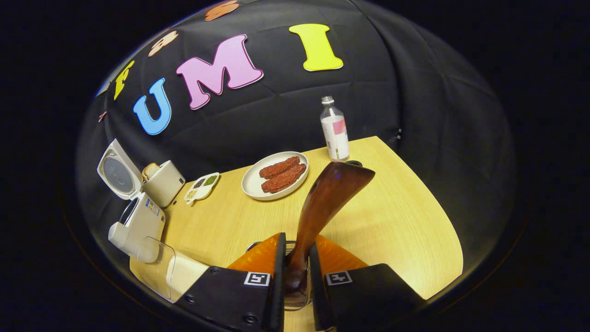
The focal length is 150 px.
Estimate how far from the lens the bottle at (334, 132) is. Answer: The camera is 34.0 cm from the bottle at (334, 132).
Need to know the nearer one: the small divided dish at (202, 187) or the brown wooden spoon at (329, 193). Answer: The brown wooden spoon is closer.
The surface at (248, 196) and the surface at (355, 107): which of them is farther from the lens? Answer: The more distant is the surface at (355, 107).
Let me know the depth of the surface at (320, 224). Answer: About 9.5 cm.
